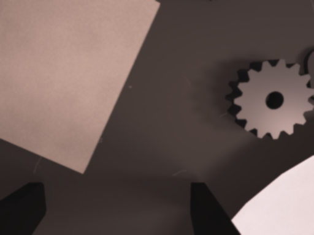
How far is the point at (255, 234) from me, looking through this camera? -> Around 11.3 centimeters
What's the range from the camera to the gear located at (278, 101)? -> Around 10.5 centimeters
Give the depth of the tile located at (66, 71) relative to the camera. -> Around 10.6 centimeters
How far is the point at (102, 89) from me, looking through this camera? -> Around 10.8 centimeters
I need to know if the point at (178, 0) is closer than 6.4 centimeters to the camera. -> No
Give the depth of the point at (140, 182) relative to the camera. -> Around 12.3 centimeters
